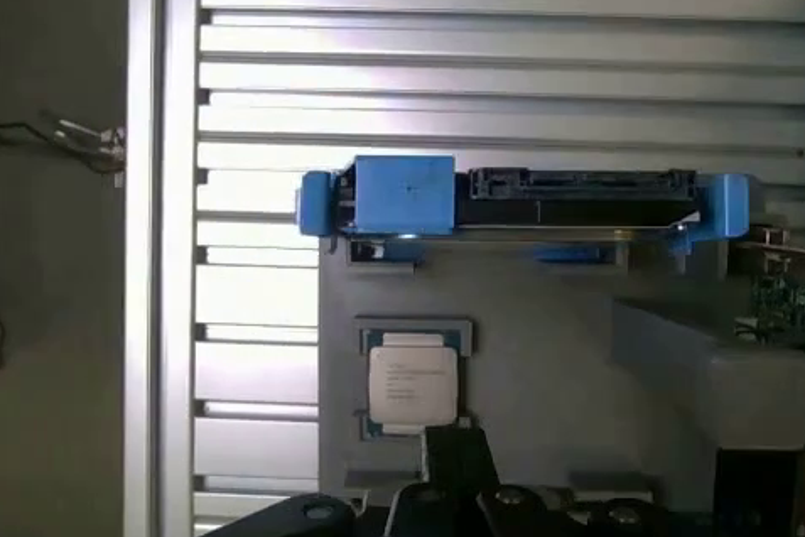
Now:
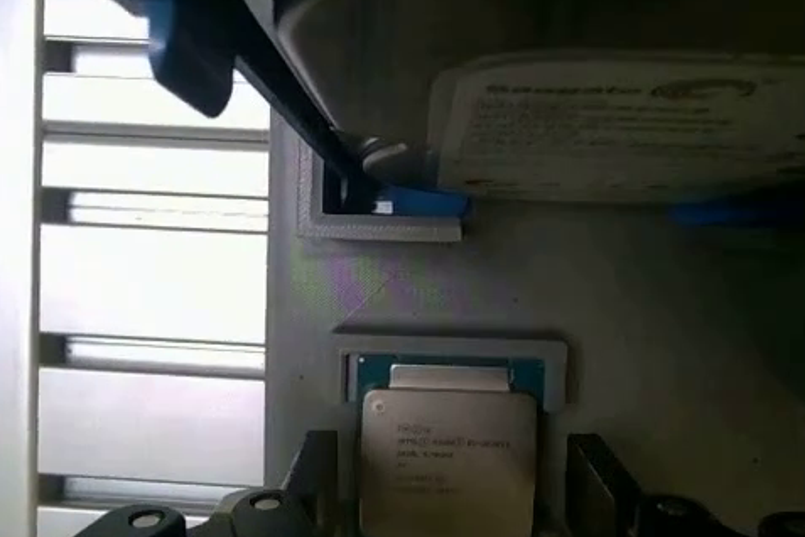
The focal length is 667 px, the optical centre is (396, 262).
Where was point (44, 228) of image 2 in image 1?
[198, 267]
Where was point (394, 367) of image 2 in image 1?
[385, 335]
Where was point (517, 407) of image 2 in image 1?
[447, 354]
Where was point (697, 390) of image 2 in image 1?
[544, 346]
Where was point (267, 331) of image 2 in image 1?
[319, 319]
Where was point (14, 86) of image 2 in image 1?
[179, 191]
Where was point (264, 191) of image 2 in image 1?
[316, 246]
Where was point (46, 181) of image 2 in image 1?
[197, 241]
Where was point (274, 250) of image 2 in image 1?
[323, 278]
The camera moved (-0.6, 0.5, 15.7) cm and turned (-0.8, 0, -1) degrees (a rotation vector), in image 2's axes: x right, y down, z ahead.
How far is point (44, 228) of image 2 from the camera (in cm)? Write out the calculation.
Same point in image 1: (198, 267)
Lens distortion: small
Without the rotation = (198, 267) rotated by (0.8, 0, 1) degrees = (198, 254)
Parallax in x = 198 - 44 = 154 px
Pixels from centre = 198 - 396 = -198 px
Depth = (focal length * move right - pixels from centre * move ahead) / parallax = (667 * (-0.6) - (-198) * 15.7) / 154 = (-400.2 - (-3108.6)) / 154 = 2708.4 / 154 = 17.6 cm
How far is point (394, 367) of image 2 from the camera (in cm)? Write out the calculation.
Same point in image 1: (385, 335)
Lens distortion: small
Without the rotation = (385, 335) rotated by (0.8, 0, 1) degrees = (384, 325)
Parallax in y = 325 - 367 = -42 px
Pixels from centre = 325 - 262 = 63 px
Depth = (focal length * move down - pixels from centre * move ahead) / parallax = (667 * 0.5 - 63 * 15.7) / (-42) = (333.5 - 989.1) / (-42) = -655.6 / (-42) = 15.6 cm
